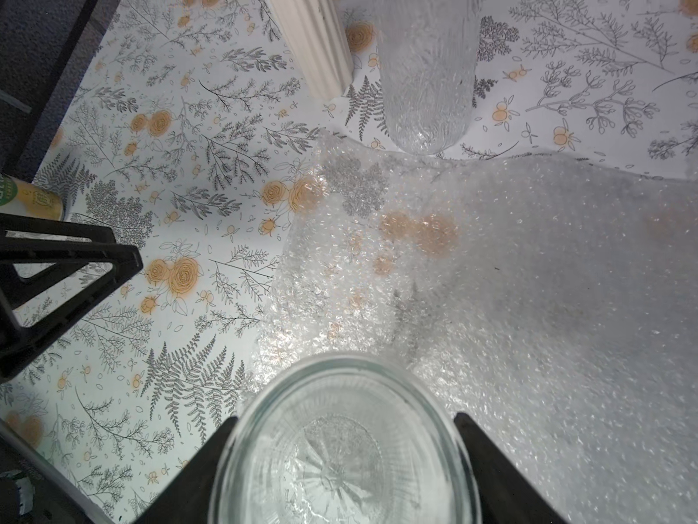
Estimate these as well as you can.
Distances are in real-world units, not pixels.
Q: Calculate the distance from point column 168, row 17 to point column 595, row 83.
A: About 22.6 in
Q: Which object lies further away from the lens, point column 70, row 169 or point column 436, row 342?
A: Point column 70, row 169
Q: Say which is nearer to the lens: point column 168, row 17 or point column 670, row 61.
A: Point column 670, row 61
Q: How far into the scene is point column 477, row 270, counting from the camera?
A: About 10.4 in
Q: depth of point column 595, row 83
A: About 10.9 in
